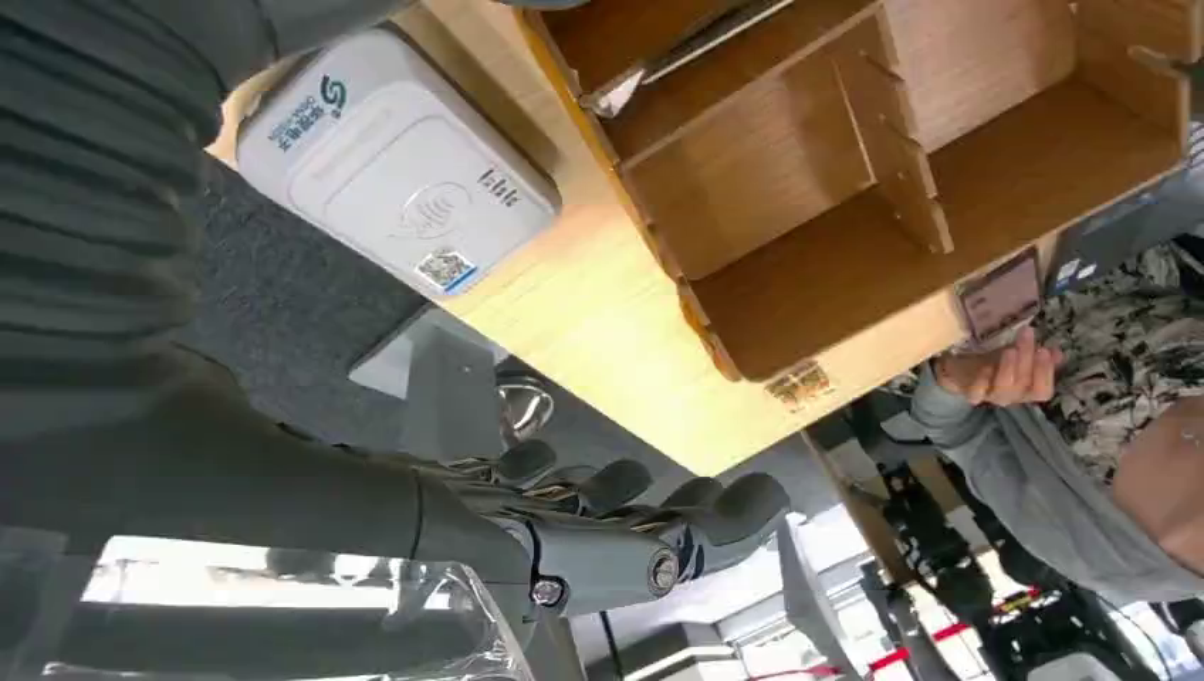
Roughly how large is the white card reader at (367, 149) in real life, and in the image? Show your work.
Real size: about 12.1 cm
Edges: (289, 74), (489, 267)
Size in pixels = sqrt((489 - 289)^2 + (267 - 74)^2) = 278 px
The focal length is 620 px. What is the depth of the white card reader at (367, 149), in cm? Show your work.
Depth = focal length * real size / size in pixels = 620 * 12.1 / 278 = 27.0 cm
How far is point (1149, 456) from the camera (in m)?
0.625
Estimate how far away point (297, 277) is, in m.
1.220
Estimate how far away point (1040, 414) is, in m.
0.697
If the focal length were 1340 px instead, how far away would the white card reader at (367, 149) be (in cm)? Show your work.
Depth = focal length * real size / size in pixels = 1340 * 12.1 / 278 = 58.3 cm
